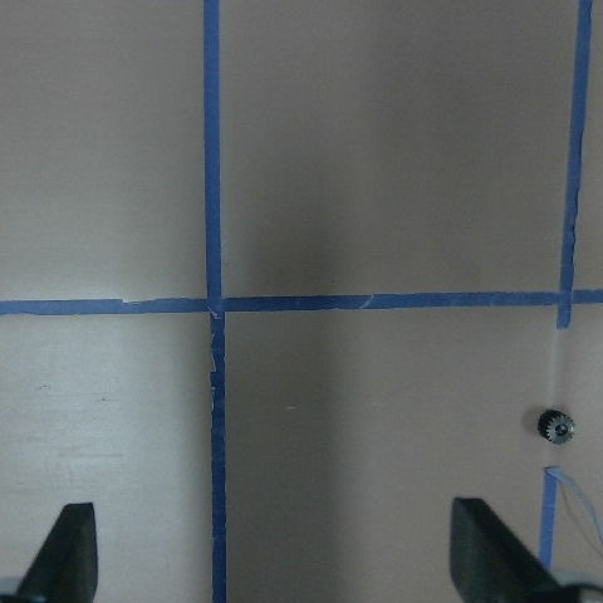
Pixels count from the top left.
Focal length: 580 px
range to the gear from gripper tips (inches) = 13
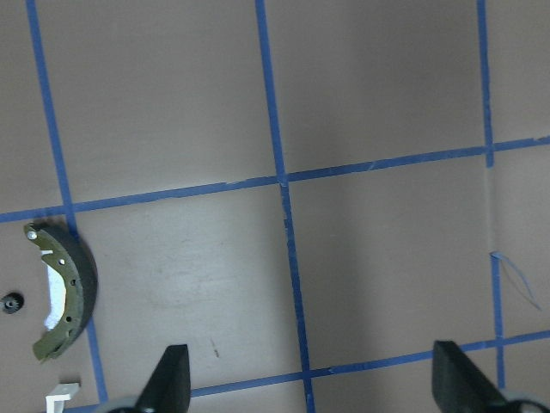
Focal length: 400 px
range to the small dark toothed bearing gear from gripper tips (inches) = 17
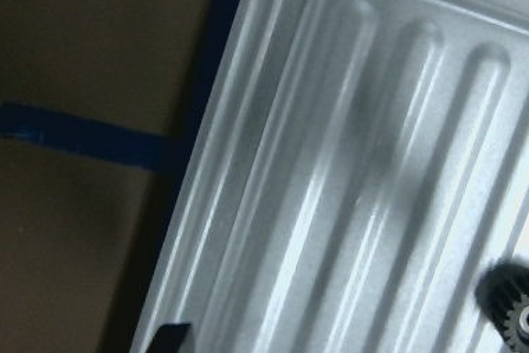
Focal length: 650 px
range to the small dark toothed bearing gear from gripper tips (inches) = 2
